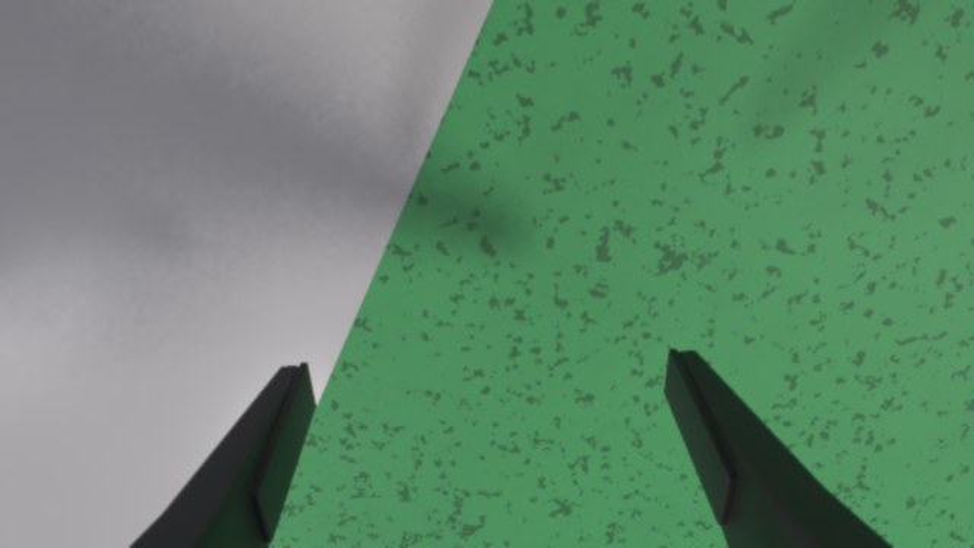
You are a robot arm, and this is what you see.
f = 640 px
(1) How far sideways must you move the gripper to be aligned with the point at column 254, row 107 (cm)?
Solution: 4.2 left
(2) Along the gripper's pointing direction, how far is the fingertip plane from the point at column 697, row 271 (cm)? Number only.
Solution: 3.0
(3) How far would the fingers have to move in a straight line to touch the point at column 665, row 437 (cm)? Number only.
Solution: 6.7
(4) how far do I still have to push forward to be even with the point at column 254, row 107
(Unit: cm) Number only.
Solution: 3.3
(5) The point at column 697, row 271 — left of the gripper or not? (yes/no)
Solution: no
